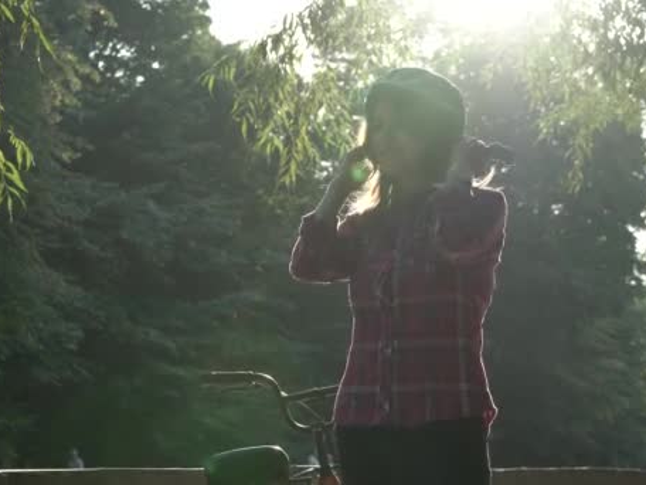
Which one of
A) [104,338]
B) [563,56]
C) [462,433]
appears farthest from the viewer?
[104,338]

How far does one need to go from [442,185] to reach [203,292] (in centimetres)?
3261

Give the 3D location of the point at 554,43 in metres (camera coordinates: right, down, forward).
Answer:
(1.46, -1.26, 9.55)

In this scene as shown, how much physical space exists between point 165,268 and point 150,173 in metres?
2.30

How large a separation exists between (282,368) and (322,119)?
2422 cm

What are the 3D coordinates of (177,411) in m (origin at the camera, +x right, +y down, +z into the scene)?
(-3.00, 3.50, 31.22)

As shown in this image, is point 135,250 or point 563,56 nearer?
point 563,56

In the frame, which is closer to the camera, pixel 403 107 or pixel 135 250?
pixel 403 107

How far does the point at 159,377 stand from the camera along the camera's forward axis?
103 ft

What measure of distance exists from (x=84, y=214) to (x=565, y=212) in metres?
14.0

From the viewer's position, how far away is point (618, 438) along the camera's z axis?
1534 inches

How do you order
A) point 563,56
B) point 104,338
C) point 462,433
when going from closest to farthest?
point 462,433 < point 563,56 < point 104,338

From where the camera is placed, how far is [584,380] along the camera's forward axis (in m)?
36.0

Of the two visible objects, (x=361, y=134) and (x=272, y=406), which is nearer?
(x=361, y=134)

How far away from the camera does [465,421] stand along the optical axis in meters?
2.75

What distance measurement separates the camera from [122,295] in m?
32.8

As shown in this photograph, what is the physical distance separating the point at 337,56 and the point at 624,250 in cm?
2778

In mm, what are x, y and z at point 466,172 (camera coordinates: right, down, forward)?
(275, -134, 2885)

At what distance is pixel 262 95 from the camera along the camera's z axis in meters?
9.80

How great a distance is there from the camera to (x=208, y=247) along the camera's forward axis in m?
33.9

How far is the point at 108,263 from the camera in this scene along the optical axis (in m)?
31.6

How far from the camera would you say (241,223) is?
35656 mm

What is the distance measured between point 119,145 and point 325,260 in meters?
31.4
